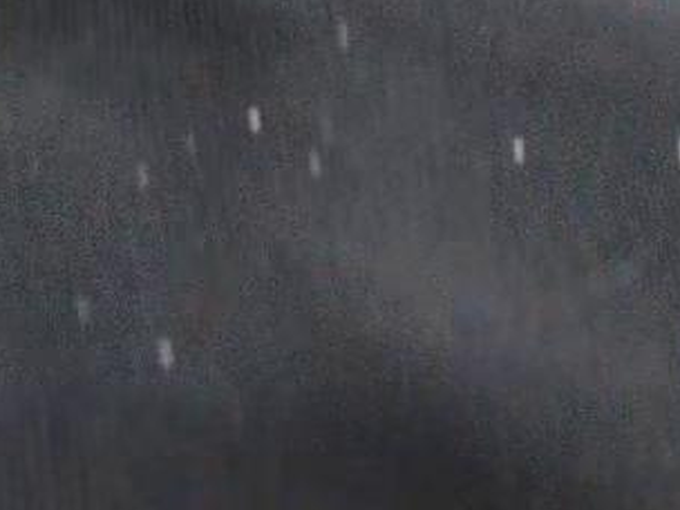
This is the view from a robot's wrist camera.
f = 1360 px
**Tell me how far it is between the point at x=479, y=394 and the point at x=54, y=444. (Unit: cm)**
6.4 cm

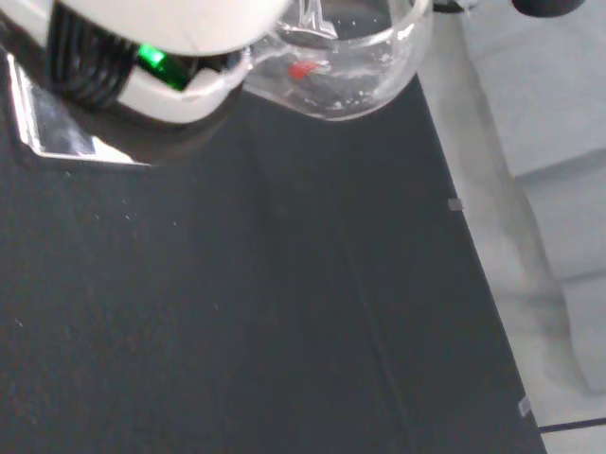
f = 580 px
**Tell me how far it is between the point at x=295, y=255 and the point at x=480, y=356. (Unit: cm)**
33.5 cm

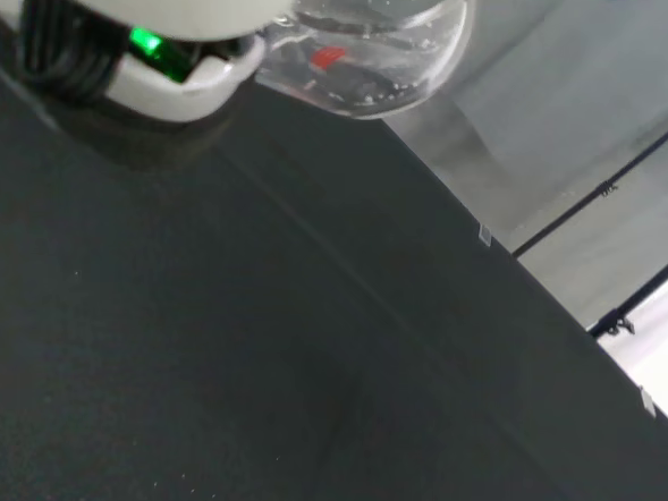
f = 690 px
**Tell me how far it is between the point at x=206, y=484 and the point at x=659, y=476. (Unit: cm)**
54.1 cm

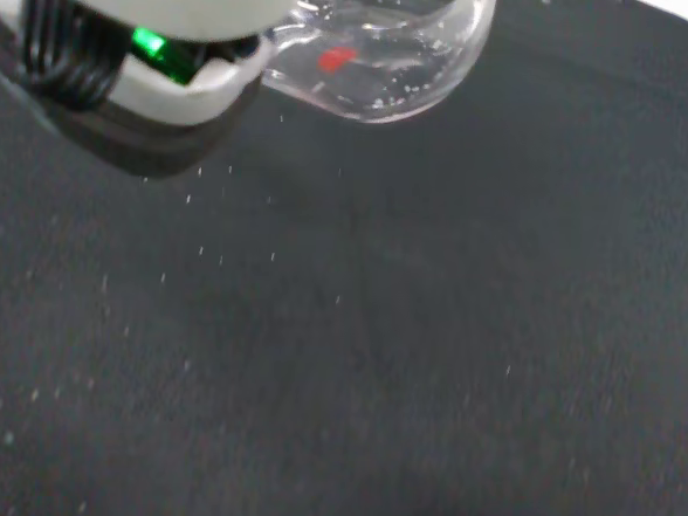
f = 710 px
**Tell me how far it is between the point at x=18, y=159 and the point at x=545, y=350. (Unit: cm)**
15.5 cm

